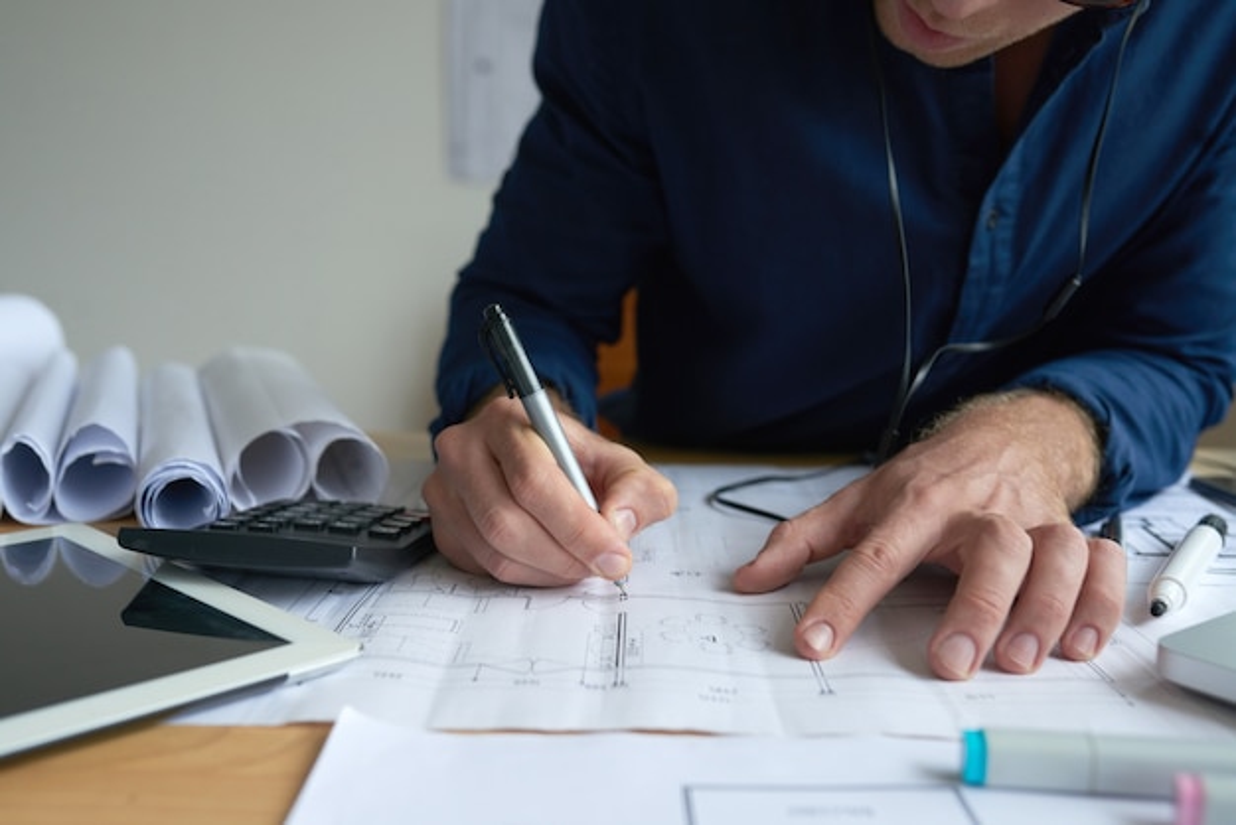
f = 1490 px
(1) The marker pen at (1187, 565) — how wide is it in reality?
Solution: Approximately 1.7 centimeters
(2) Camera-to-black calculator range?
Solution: Approximately 65.2 centimeters
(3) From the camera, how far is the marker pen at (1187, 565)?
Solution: Approximately 69.5 centimeters
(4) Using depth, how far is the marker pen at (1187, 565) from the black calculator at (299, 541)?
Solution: Approximately 40.7 centimeters
